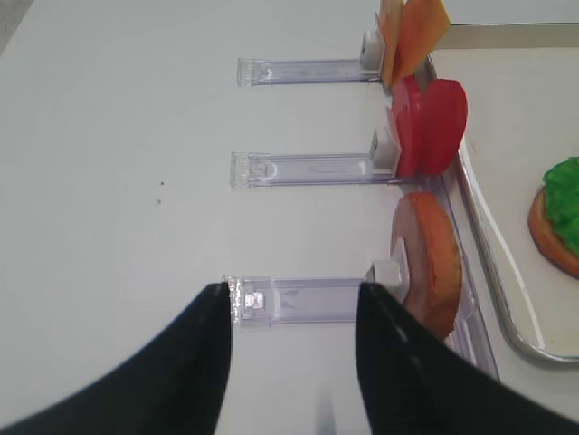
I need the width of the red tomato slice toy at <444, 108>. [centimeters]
A gripper closing on the red tomato slice toy at <444, 108> needs an opening of about 3.1 cm.
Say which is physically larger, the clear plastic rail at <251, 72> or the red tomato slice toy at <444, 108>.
Regardless of how they appear in the image, the bigger of the red tomato slice toy at <444, 108> and the clear plastic rail at <251, 72> is the clear plastic rail.
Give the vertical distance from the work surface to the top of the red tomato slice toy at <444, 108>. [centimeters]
Measured up from the work surface, the highest point of the red tomato slice toy at <444, 108> is at 8.4 cm.
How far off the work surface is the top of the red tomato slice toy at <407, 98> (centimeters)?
Measured up from the work surface, the highest point of the red tomato slice toy at <407, 98> is at 8.1 cm.
